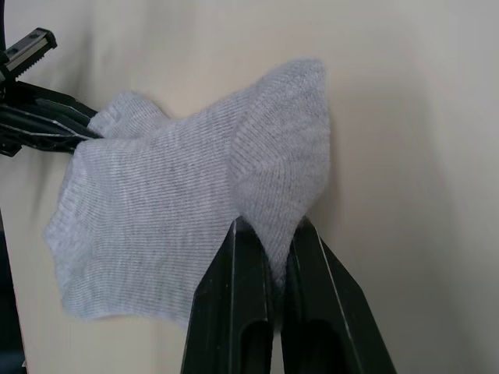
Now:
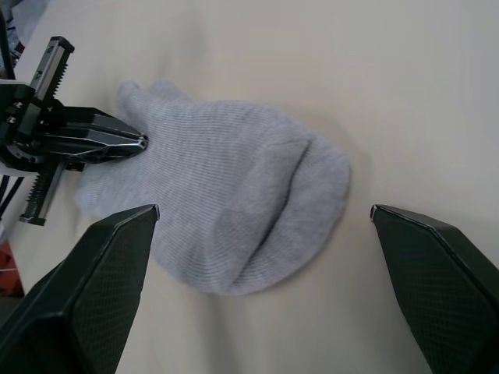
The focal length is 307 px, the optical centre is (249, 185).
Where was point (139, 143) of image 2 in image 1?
moved
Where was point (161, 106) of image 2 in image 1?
moved
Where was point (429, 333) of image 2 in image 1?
on the gripper
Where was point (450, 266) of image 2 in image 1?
on the gripper
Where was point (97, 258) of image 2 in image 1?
on the gripper
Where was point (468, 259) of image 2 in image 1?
on the gripper
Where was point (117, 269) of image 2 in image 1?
on the gripper
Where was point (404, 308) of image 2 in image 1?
on the gripper
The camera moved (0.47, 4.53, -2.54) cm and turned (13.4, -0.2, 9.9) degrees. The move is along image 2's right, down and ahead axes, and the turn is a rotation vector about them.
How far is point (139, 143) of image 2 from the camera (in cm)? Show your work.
In image 1: it moved, so can't triangulate
Estimated depth ~ 17.0 cm
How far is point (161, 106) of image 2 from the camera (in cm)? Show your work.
In image 1: it moved, so can't triangulate
Estimated depth ~ 17.0 cm
